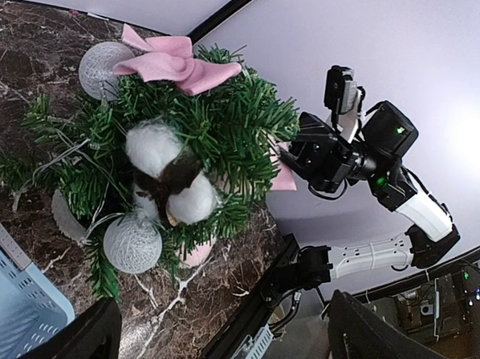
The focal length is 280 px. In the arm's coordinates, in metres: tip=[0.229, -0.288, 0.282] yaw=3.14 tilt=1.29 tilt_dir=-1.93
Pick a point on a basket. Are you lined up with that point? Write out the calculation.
Basket: pixel (18, 310)
Spot straight below the gripper: (46, 321)
Gap right in the image ≈ -0.025 m
Gap up in the image ≈ 0.005 m
Image right, in the arm's axes = (cos(yaw), sin(yaw)) = (cos(3.14), sin(3.14)) = (-1.000, 0.002)
Image up, in the arm's axes = (-sin(yaw), cos(yaw)) = (-0.002, -1.000)
Move = gap right × image right + gap up × image up = -0.025 × (-1.000, 0.002) + 0.005 × (-0.002, -1.000) = (0.025, -0.005) m
Goal = tip + move = (0.229, -0.288) + (0.025, -0.005) = (0.254, -0.293) m
Distance to move = √(0.025² + (-0.005)²) = 0.025 m
Lined up (within 0.02 m)? 0.025 ≥ 0.02, so no
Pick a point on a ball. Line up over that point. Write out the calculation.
Ball: pixel (98, 80)
Spot straight below the gripper: (46, 321)
Gap right in the image ≈ -0.065 m, ignoring height (the point only appears right of the landing spot because of the viewpoint)
Gap up in the image ≈ 0.153 m
Image right, in the arm's axes = (cos(yaw), sin(yaw)) = (cos(3.14), sin(3.14)) = (-1.000, 0.002)
Image up, in the arm's axes = (-sin(yaw), cos(yaw)) = (-0.002, -1.000)
Move = gap right × image right + gap up × image up = -0.065 × (-1.000, 0.002) + 0.153 × (-0.002, -1.000) = (0.065, -0.153) m
Goal = tip + move = (0.229, -0.288) + (0.065, -0.153) = (0.294, -0.441) m
Distance to move = √(0.065² + (-0.153)²) = 0.166 m
Lined up to begin with (within 0.02 m)? 0.166 ≥ 0.02, so no
